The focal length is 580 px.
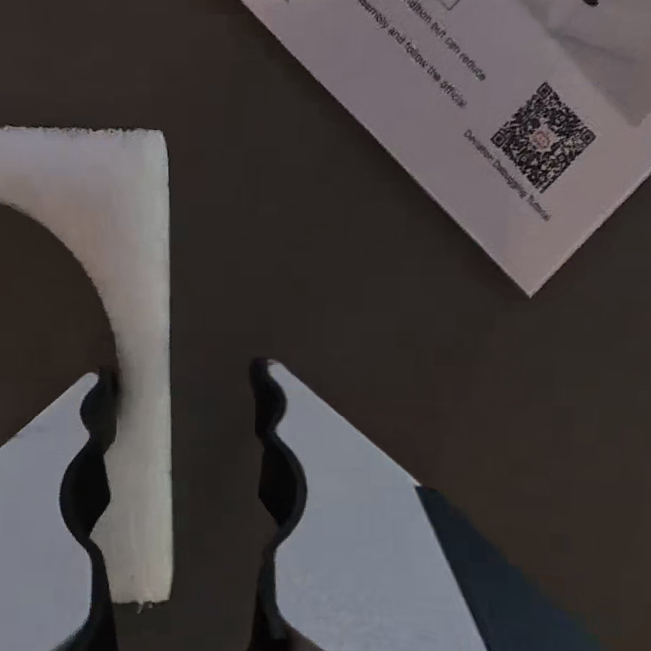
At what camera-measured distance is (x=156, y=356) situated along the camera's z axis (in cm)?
14.5

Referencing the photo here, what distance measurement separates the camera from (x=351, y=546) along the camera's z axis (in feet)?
0.27

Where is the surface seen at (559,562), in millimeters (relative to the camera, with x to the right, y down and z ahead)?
(63, 68, 174)

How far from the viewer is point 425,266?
16.9cm

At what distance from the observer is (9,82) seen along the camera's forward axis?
0.14 metres

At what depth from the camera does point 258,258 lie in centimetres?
15.8

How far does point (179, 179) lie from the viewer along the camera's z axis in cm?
15.4

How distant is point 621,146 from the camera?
0.18m

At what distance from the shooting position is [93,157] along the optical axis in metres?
0.14

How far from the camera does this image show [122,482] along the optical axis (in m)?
0.14

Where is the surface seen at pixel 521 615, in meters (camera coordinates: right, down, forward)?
(0.024, 0.037, 0.076)
